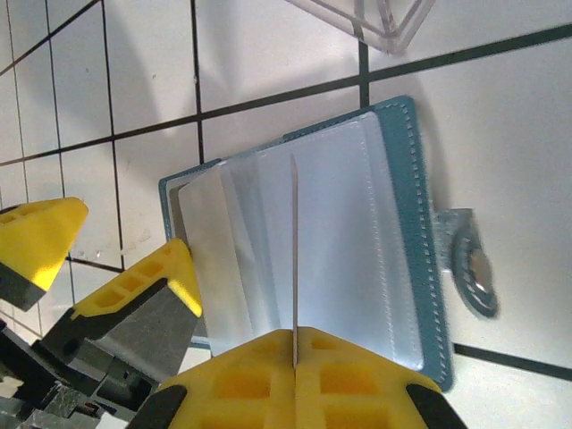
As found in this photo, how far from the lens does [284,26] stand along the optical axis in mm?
157

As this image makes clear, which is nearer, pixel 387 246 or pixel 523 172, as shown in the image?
pixel 523 172

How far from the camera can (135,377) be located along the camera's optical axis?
0.159m

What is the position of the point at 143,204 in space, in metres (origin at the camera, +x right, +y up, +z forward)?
(-0.098, 0.010, 0.242)

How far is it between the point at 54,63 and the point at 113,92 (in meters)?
0.111

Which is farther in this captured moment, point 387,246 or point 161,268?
point 161,268

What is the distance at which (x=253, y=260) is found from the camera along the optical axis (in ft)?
0.562

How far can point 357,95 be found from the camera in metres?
0.139

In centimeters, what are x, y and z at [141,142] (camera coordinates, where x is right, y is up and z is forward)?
(-9.7, 5.1, 23.6)

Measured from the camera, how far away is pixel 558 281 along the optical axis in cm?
10.5

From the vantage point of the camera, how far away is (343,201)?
145mm

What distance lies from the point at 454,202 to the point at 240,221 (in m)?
0.096

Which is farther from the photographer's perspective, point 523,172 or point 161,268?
point 161,268

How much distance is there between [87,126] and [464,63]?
27.7 centimetres

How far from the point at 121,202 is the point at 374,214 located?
199mm

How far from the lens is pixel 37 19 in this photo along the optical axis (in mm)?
323

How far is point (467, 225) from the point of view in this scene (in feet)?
0.389

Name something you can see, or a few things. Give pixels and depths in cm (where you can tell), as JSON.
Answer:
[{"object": "clear plastic tray", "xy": [375, 13]}, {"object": "teal card holder", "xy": [393, 232], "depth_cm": 13.3}]
